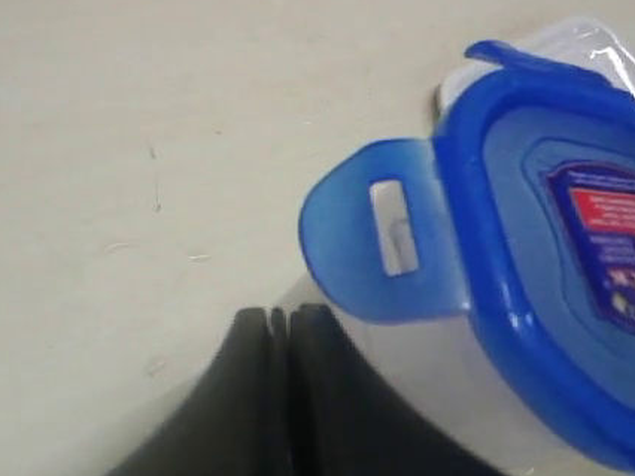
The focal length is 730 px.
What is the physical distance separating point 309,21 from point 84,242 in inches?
7.40

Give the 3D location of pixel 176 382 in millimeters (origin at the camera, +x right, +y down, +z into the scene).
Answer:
(-53, 54, 276)

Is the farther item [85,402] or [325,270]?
[85,402]

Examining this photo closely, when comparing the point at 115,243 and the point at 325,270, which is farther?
the point at 115,243

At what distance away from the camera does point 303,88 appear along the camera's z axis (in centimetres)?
37.3

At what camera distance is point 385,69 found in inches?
16.01

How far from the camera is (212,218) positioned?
314 mm

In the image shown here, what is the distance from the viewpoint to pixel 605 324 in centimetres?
14.1

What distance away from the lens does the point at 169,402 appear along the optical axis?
27.2cm

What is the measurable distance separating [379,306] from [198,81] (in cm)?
24.0

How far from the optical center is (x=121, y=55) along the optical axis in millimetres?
332

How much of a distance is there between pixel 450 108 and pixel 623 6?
47.1 centimetres

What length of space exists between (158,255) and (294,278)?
6.0cm

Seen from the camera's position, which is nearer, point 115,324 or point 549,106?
point 549,106

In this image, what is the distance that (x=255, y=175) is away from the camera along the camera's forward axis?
0.335 meters

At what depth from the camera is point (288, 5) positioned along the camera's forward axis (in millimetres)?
396

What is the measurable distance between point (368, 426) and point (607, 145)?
10.9 cm

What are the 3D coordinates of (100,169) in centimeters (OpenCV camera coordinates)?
(-9.0, -2.9, 30.1)

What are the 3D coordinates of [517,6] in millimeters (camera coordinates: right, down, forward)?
(134, -155, 493)

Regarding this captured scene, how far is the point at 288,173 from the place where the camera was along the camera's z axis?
34.4 centimetres
